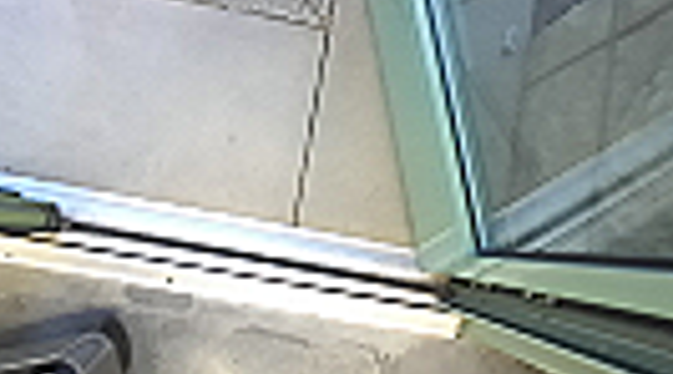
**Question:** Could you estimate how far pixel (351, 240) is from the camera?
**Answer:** Pixel (351, 240) sits about 106.7 centimeters away.

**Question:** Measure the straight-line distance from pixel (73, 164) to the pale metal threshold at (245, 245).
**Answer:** roughly 42.5 centimeters

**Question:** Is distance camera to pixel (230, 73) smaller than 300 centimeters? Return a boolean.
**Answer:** true

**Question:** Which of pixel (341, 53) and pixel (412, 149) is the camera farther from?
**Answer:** The farther one is pixel (341, 53).

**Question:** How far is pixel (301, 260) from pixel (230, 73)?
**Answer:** approx 47.5 centimeters

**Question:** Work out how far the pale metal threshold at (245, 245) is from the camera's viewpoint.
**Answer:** Somewhere near 104.6 centimeters.

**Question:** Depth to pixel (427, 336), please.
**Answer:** Depth: 105.0 centimeters.

